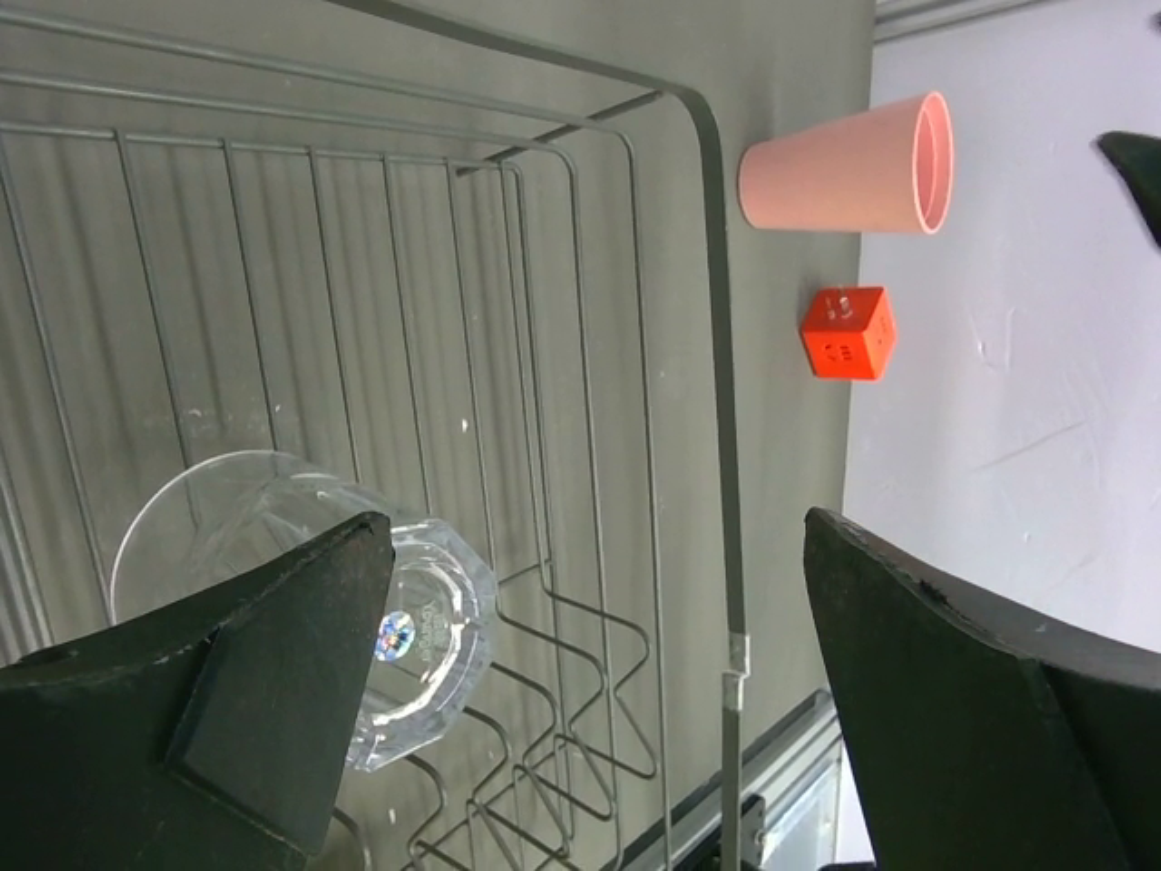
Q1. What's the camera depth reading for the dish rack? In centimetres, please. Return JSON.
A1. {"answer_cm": 29.6}

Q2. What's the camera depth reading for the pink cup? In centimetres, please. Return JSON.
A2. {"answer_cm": 44.5}

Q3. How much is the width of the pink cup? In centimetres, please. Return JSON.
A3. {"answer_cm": 7.1}

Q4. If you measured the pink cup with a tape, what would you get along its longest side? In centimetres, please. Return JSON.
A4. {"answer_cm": 14.3}

